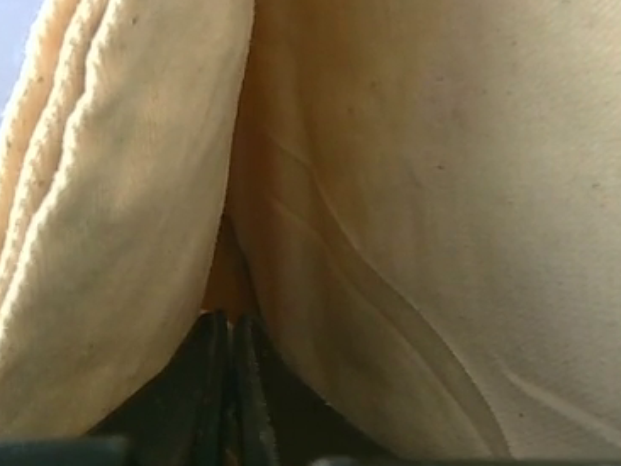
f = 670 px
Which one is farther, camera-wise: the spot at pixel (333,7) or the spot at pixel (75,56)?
The spot at pixel (333,7)
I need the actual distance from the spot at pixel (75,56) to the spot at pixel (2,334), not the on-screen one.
3.8 centimetres
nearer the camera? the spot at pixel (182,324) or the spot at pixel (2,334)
The spot at pixel (2,334)
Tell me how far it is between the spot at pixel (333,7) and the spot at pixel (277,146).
3.4 centimetres
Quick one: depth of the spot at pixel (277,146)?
16.1 centimetres
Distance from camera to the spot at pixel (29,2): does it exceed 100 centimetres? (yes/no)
No
